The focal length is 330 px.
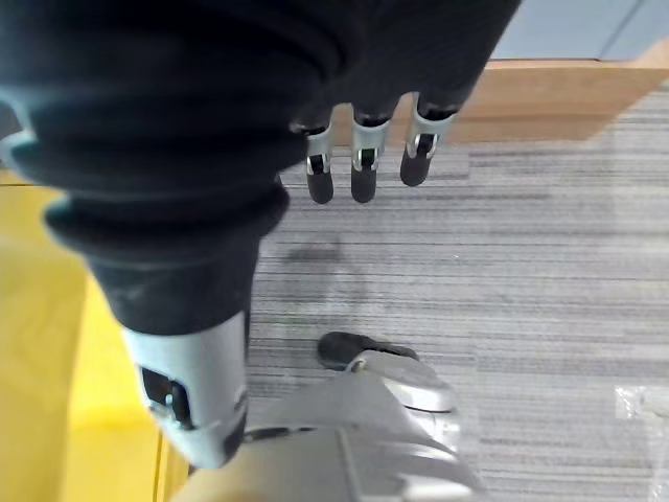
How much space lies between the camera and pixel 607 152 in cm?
61.3

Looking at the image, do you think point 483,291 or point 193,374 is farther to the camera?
point 483,291

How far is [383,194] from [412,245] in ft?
0.37

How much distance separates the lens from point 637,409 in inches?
21.68

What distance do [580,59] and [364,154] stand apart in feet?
1.49

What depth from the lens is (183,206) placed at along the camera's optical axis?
0.05 meters

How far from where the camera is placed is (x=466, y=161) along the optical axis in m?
0.63

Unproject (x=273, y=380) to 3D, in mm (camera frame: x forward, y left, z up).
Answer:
(591, 80, -202)

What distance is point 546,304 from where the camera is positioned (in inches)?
23.09

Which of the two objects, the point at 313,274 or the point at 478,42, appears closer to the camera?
the point at 478,42

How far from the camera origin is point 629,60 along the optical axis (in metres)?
0.42

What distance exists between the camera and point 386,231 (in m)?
0.62

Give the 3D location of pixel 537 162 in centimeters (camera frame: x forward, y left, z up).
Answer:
(62.2, -41.1, 19.5)

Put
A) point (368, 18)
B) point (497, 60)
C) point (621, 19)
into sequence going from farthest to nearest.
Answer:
1. point (497, 60)
2. point (621, 19)
3. point (368, 18)

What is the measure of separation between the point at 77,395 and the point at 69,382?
20 mm

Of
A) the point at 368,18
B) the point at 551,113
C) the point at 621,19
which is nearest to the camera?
the point at 368,18

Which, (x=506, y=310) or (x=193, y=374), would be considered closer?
(x=193, y=374)

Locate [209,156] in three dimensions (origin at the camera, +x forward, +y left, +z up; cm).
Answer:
(4.9, 1.6, 1.6)

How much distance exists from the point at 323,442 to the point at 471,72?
13.4 centimetres

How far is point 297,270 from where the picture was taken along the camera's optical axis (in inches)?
24.32

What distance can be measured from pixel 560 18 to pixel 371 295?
17.57 inches

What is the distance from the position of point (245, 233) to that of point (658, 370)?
0.79 metres

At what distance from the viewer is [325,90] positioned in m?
0.07
